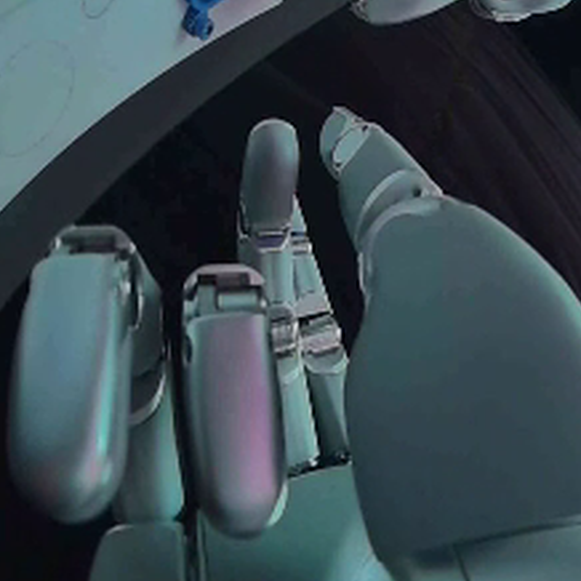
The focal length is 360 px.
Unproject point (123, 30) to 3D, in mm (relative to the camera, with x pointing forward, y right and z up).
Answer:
(214, -123, 137)

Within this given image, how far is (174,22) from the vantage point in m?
0.26

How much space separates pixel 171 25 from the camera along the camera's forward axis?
0.25 m

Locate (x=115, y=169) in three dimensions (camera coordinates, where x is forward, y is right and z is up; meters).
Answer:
(0.331, -0.175, 0.090)

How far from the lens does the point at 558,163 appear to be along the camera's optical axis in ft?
5.28

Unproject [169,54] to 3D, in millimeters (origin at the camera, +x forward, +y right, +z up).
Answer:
(277, -111, 156)

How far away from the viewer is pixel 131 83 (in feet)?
0.85

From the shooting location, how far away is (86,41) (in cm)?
19.2

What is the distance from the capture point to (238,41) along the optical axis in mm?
392

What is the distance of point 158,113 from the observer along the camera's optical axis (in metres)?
0.34

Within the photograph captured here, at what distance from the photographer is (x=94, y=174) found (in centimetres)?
30.4

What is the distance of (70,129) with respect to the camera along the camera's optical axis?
0.23m
